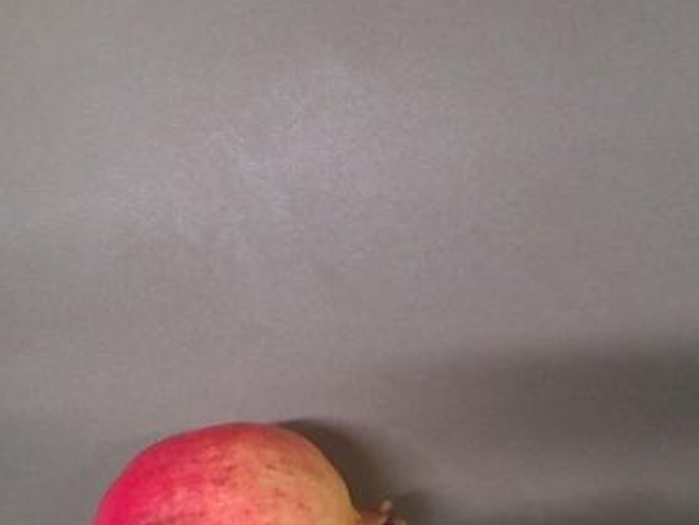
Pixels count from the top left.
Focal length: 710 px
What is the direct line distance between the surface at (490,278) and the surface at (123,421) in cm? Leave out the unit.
13.4
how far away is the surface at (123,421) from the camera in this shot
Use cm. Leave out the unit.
24.3
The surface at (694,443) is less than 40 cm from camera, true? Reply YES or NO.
YES
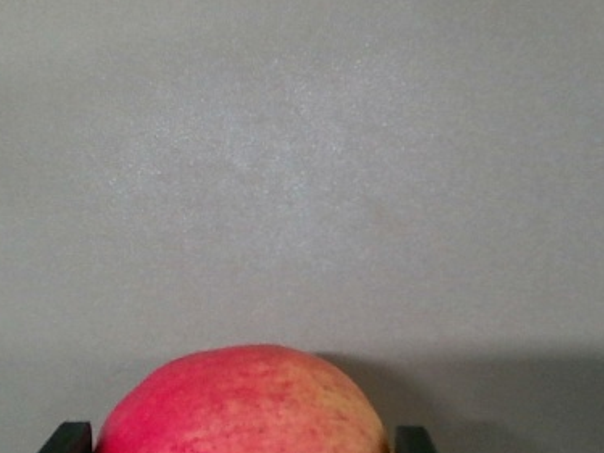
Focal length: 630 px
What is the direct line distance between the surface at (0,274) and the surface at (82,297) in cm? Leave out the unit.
3.4
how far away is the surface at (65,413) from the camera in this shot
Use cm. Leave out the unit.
21.3
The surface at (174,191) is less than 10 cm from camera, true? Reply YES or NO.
NO
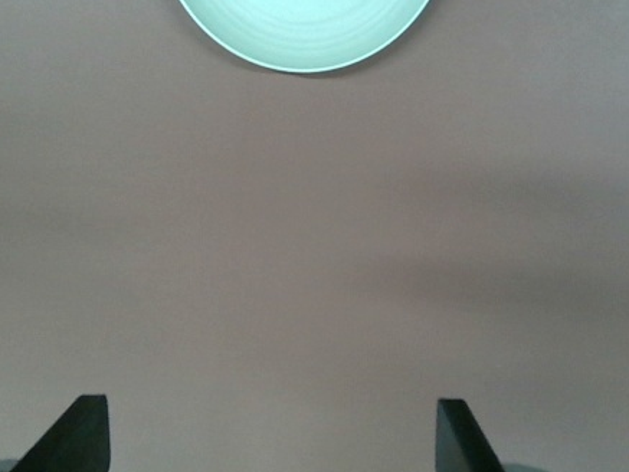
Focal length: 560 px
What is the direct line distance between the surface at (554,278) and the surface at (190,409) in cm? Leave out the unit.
38.6
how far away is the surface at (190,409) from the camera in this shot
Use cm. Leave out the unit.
58.7
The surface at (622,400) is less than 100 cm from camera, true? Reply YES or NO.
YES
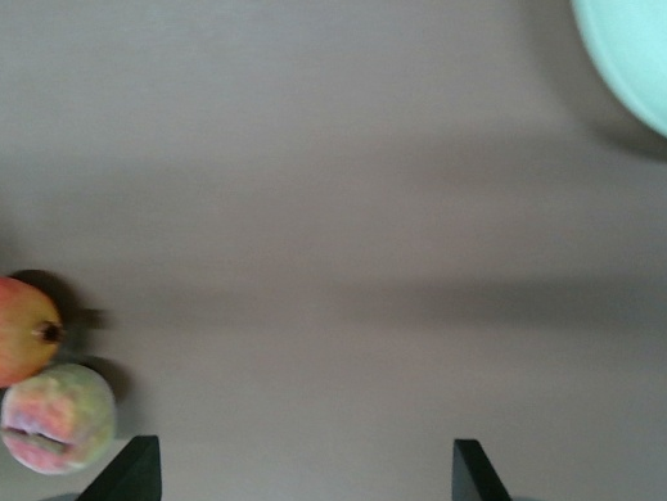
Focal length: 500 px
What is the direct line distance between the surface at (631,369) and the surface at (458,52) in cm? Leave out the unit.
23.4
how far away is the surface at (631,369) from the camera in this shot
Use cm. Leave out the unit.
32.2
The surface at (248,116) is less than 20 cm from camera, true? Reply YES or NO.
NO
